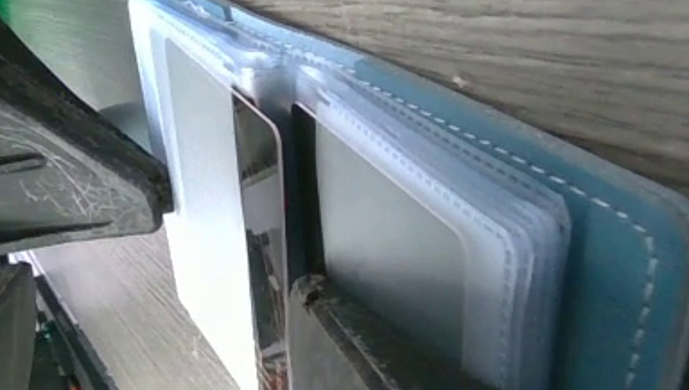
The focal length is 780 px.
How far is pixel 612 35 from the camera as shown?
8.7cm

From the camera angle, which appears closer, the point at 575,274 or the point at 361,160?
the point at 575,274

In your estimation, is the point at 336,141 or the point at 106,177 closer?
the point at 336,141

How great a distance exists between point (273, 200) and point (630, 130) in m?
0.07

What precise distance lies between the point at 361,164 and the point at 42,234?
0.12 metres

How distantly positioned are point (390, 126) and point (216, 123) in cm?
5.5

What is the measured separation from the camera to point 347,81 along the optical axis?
0.12 m

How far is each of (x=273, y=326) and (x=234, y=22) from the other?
61mm

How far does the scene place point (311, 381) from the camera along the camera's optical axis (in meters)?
0.13

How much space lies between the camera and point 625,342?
91 mm

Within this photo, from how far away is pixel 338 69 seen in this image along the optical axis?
12.7cm

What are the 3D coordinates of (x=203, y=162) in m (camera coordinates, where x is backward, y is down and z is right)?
(-0.169, -0.007, -0.031)

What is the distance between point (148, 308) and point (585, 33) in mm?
251

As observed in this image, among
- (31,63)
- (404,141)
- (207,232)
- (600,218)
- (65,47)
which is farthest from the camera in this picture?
(65,47)

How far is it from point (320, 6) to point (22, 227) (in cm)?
12.2

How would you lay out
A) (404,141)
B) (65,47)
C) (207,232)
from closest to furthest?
(404,141) < (207,232) < (65,47)

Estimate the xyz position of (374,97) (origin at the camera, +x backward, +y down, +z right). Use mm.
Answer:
(-119, -14, 4)

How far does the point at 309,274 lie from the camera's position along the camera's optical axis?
0.14m

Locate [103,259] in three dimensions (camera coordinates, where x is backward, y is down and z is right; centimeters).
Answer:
(-36.3, 3.1, -11.7)

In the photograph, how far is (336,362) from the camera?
11.1 centimetres

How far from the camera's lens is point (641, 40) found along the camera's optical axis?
84 mm

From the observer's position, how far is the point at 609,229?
88 millimetres

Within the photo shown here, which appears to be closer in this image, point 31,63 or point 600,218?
point 600,218
